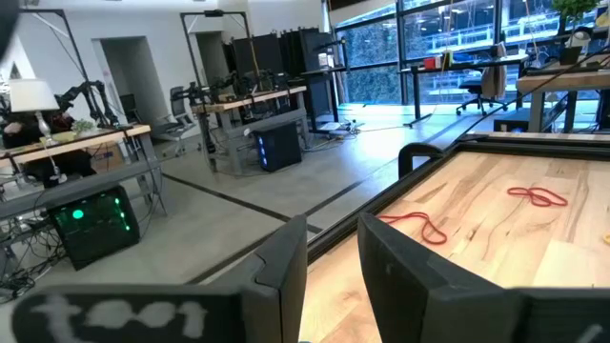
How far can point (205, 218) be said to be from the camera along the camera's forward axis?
2.784 metres

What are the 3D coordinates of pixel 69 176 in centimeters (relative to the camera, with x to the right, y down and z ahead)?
(-191.6, 1.8, 246.1)

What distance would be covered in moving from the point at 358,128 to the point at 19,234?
414.2 cm

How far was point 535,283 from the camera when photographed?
1.052ft

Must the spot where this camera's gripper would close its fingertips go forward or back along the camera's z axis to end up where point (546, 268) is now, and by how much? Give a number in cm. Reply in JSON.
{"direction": "forward", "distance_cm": 22.9}

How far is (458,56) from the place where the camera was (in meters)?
3.954

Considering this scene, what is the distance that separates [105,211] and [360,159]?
8.417 ft

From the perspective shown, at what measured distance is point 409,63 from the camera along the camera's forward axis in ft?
16.347

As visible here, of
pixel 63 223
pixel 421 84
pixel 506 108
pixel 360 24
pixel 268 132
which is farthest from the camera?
pixel 360 24

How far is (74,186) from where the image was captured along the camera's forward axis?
2.295 meters

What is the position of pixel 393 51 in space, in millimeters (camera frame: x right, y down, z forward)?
(1428, -2033, 5099)

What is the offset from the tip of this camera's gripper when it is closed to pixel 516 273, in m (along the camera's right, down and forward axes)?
(0.222, 0.091, 0.229)

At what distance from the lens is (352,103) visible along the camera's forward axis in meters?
5.969

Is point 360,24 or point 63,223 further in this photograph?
point 360,24

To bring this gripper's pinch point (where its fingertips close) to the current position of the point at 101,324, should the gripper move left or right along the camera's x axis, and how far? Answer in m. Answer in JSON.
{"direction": "left", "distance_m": 0.034}

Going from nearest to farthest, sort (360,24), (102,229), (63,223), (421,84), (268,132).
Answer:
1. (63,223)
2. (102,229)
3. (268,132)
4. (421,84)
5. (360,24)

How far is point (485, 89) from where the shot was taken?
3756 millimetres

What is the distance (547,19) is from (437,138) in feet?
6.241

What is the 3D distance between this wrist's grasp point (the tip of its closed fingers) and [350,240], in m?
0.360

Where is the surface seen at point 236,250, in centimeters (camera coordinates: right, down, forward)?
(-49.3, 53.1, 216.7)

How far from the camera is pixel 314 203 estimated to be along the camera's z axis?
2693 mm

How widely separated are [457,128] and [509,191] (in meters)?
3.989

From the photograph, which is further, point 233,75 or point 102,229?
point 233,75

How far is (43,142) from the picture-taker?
7.527ft

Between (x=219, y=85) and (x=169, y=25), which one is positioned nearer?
(x=219, y=85)

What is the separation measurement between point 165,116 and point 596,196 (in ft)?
19.971

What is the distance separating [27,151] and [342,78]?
486.9 cm
